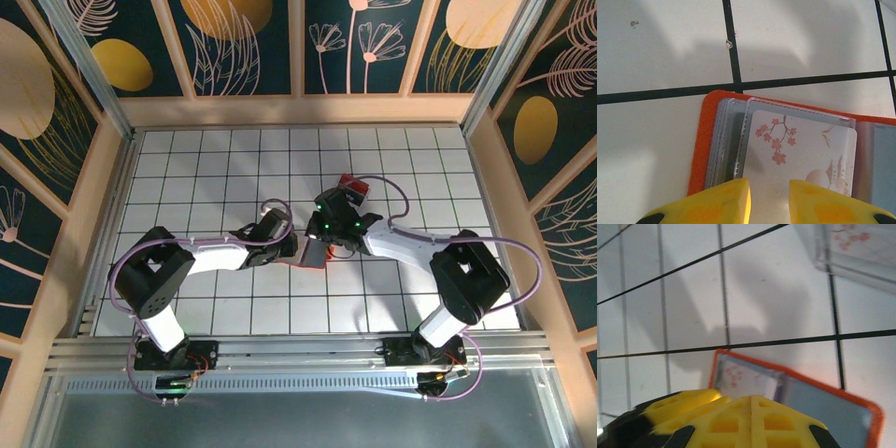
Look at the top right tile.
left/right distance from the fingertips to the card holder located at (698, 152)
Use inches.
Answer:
It comes to 1.2 inches to the left.
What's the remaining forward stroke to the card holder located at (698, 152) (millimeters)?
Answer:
Roughly 10 millimeters.
